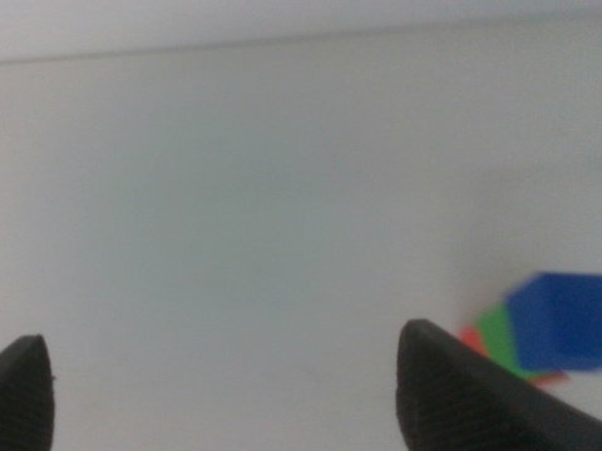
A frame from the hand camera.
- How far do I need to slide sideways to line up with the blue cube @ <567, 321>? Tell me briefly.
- For the blue cube @ <567, 321>: 7.8 inches to the right.
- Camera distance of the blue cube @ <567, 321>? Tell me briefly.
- It's 12.8 inches away.
